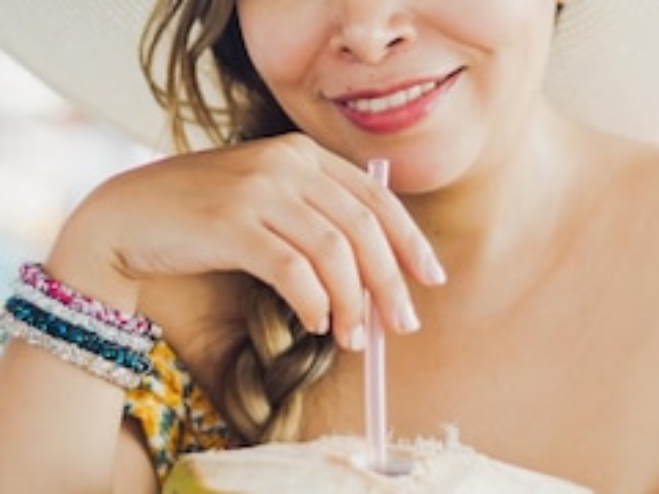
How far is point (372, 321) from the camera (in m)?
0.872
